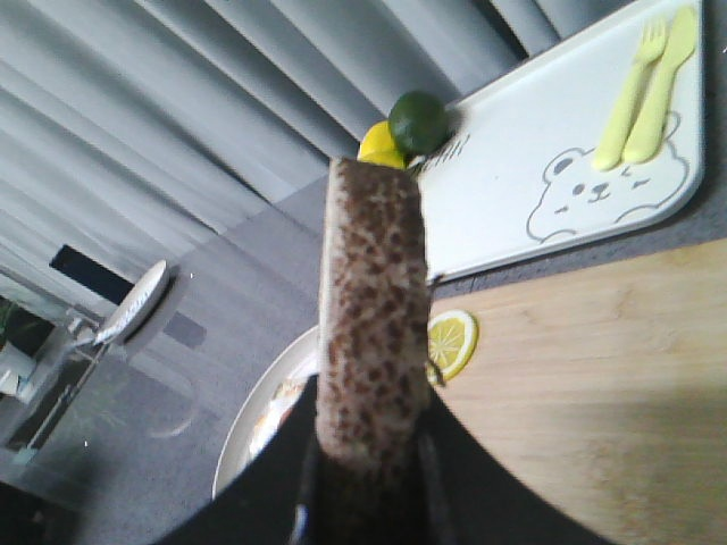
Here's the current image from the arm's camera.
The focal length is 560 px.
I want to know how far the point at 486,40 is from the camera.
62.2 cm.
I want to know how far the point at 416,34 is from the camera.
65.4 cm.
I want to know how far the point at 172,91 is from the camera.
84.6 cm.
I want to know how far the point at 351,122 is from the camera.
81.7 cm.
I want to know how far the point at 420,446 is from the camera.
8.3 cm.
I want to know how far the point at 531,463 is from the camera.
28.3 cm.
